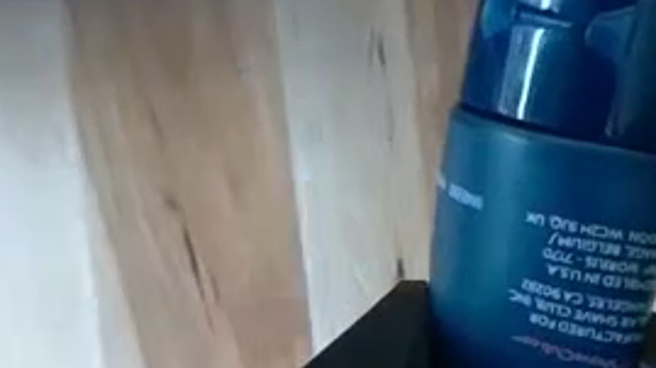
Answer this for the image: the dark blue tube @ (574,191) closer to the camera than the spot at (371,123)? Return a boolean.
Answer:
True
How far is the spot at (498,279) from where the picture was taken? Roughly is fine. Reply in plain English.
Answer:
Close to 8 centimetres.
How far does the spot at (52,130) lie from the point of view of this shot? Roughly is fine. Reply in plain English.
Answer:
17 centimetres.
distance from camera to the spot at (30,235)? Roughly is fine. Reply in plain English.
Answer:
Looks like 17 centimetres.
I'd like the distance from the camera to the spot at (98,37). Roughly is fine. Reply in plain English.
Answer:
It's about 17 centimetres away.
